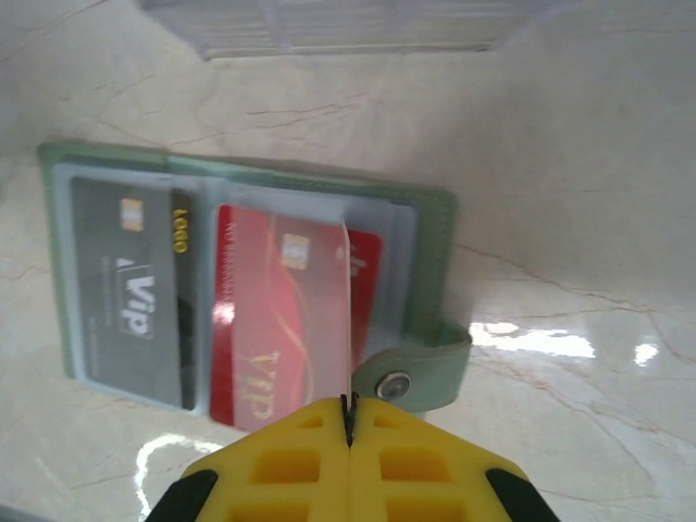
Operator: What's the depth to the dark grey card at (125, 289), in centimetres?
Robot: 16.2 centimetres
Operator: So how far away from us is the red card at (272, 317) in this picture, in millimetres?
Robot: 141 millimetres
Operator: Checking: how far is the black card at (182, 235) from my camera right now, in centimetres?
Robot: 14.9 centimetres
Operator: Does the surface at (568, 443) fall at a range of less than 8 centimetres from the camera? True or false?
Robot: False
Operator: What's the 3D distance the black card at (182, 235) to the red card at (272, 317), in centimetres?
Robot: 4.3 centimetres
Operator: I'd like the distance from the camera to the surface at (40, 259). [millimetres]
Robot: 187 millimetres
